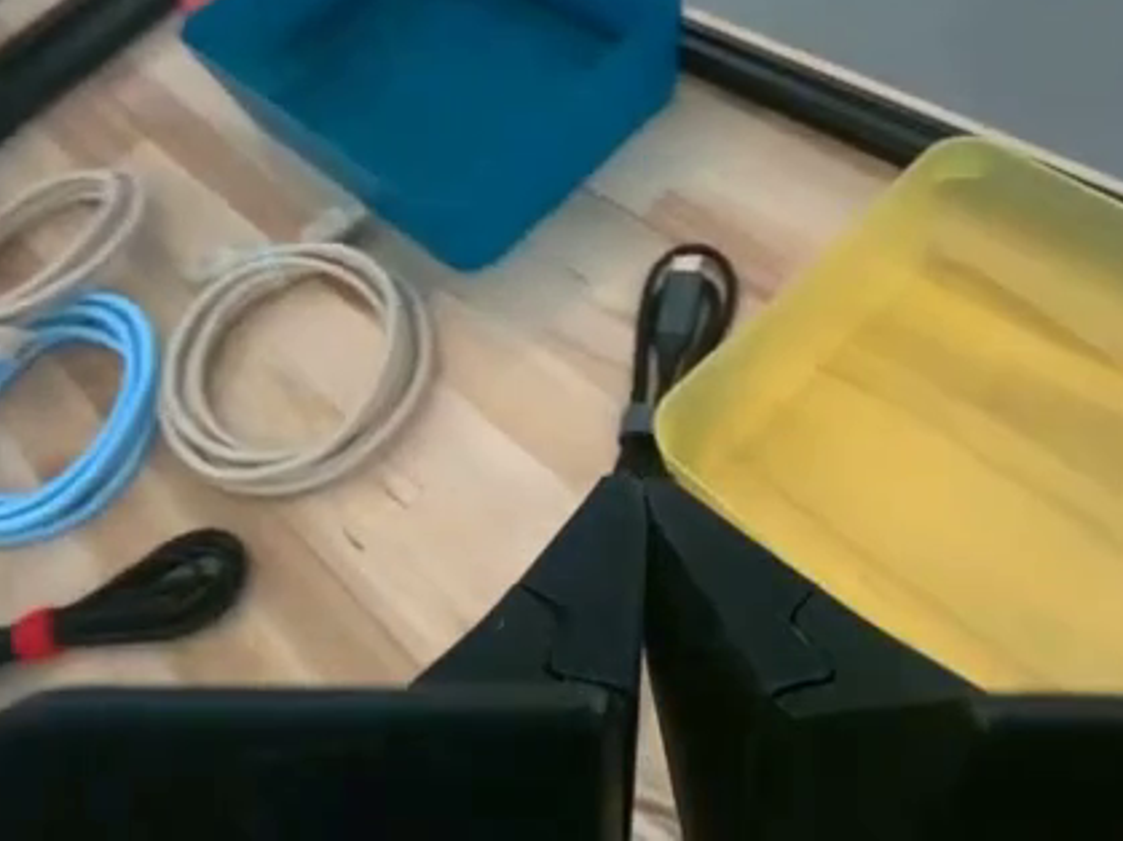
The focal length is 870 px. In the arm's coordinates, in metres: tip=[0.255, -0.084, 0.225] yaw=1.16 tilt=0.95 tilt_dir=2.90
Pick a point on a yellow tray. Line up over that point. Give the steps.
Yellow tray: pixel (1043, 427)
Where the gripper would land: (739, 780)
Offset right in the picture: about 0.135 m
Offset up in the picture: about 0.126 m
Picture right, in the arm's axes = (cos(yaw), sin(yaw)) = (cos(1.16), sin(1.16)) = (0.399, 0.917)
Picture up, in the arm's axes = (-sin(yaw), cos(yaw)) = (-0.917, 0.399)
Move = offset right * picture right + offset up * picture up = 0.135 * (0.399, 0.917) + 0.126 * (-0.917, 0.399) = (-0.062, 0.174) m
New position = tip + move = (0.255, -0.084) + (-0.062, 0.174) = (0.193, 0.090) m
Length of the move = sqrt((-0.062)^2 + 0.174^2) = 0.185 m
Lined up before the move (within 0.02 m)? 0.185 >= 0.02, so no
